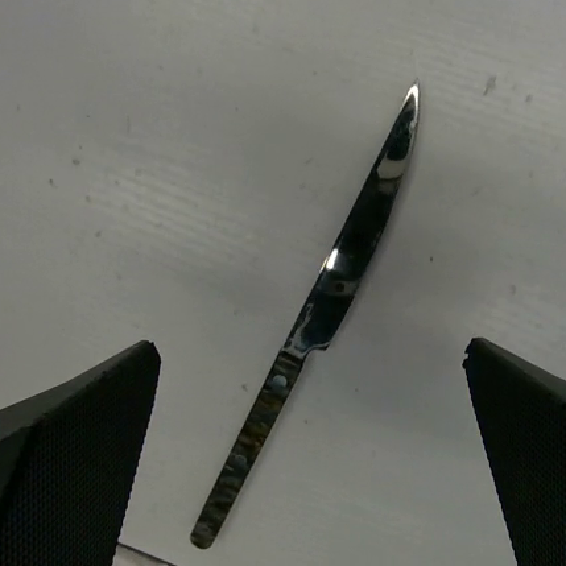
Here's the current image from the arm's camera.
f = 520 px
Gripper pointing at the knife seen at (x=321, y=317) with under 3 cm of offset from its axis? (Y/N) N
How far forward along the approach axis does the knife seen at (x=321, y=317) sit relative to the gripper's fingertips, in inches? 1.8 in in the pointing direction.
